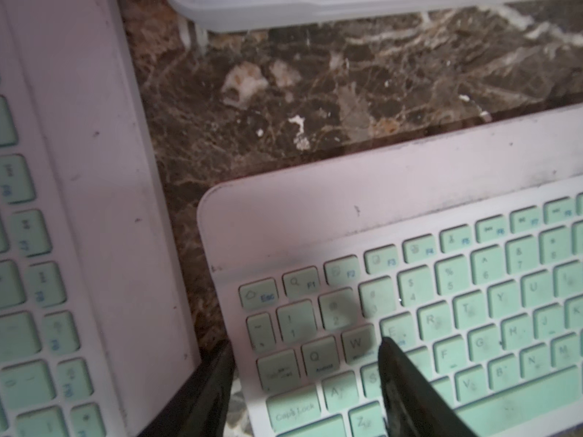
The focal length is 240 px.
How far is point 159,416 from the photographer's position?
0.209 feet

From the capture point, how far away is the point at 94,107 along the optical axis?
8.2 centimetres

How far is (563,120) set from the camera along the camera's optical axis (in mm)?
97

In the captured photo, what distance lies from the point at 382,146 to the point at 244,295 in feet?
0.252

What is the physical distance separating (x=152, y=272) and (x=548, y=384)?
0.597ft

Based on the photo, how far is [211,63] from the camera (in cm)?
8.7

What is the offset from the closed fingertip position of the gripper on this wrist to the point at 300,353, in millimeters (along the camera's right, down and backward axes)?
(-2, 2, -2)

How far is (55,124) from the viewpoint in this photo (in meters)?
0.081

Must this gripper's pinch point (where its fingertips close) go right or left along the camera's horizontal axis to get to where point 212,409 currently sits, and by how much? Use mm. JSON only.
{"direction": "left", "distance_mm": 30}

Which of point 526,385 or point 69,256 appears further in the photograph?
point 526,385

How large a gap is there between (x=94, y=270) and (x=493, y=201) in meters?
0.153

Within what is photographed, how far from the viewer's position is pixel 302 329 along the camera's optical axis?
0.318ft

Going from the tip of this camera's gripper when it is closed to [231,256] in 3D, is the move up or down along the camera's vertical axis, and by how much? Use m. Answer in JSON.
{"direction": "up", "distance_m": 0.035}

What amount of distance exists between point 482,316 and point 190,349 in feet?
0.402

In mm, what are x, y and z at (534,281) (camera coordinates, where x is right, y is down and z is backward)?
(108, 26, -103)

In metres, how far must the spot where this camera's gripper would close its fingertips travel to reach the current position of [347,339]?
0.018

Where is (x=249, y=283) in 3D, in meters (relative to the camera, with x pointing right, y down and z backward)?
(-0.015, 0.023, -0.094)

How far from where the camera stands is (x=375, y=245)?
3.77 inches

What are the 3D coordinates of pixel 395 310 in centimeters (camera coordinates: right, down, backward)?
(4.3, 3.5, -10.0)

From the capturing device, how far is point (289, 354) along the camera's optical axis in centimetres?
9.8

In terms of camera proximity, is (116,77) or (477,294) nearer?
(116,77)

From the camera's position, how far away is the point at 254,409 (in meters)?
0.099

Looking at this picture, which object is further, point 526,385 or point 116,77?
point 526,385

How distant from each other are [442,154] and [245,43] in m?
0.085

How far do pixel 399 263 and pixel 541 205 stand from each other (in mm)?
68
